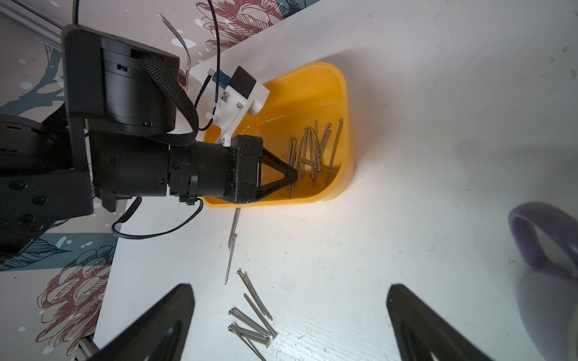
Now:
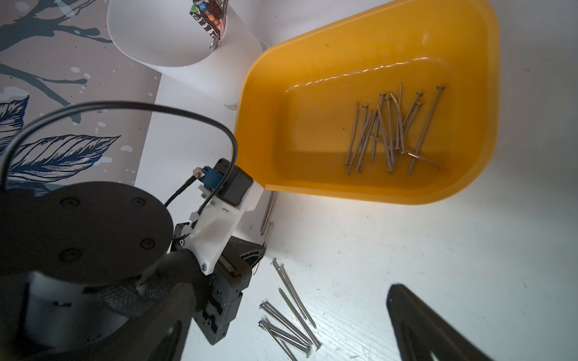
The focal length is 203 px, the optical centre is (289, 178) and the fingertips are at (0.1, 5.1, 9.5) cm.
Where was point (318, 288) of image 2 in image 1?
[272, 286]
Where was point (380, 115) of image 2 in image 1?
[305, 144]
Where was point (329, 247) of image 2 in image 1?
[279, 250]
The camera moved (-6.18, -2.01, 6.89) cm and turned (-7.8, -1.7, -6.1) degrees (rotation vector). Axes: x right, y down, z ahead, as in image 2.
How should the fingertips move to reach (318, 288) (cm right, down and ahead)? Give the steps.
Same point in image 1: (272, 286)
Lens distortion: small
With the camera's turn undone = (272, 286) rotated by (7.8, 1.7, 6.1) degrees = (270, 251)
Parallax in x = 270 - 318 = -48 px
Pixels from centre = 270 - 289 = -19 px
Depth = (focal length × move right - pixels from centre × move ahead) / parallax = (203 × (-6.18) - (-19) × 6.89) / (-48) = (-1254.54 - (-130.91)) / (-48) = -1123.63 / (-48) = 23.4 cm
Right of the camera ≈ 3.3 cm
Down from the camera ≈ 11.9 cm
Offset = (right, down, depth) - fingertips = (3.3, 11.9, 23.4) - (0.1, 5.1, 9.5) = (3.2, 6.8, 13.9) cm
Would closing now pinch that exact spot? no
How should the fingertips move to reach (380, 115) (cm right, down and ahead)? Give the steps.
Same point in image 1: (305, 144)
Lens distortion: small
With the camera's turn undone = (305, 144) rotated by (7.8, 1.7, 6.1) degrees = (317, 117)
Parallax in x = 317 - 380 = -63 px
Pixels from centre = 317 - 289 = 28 px
Depth = (focal length × move right - pixels from centre × move ahead) / parallax = (203 × (-6.18) - 28 × 6.89) / (-63) = (-1254.54 - 192.92) / (-63) = -1447.46 / (-63) = 23.0 cm
Right of the camera ≈ 10.4 cm
Down from the camera ≈ -6.6 cm
Offset = (right, down, depth) - fingertips = (10.4, -6.6, 23.0) - (0.1, 5.1, 9.5) = (10.3, -11.7, 13.5) cm
Would closing now pinch that exact spot? no
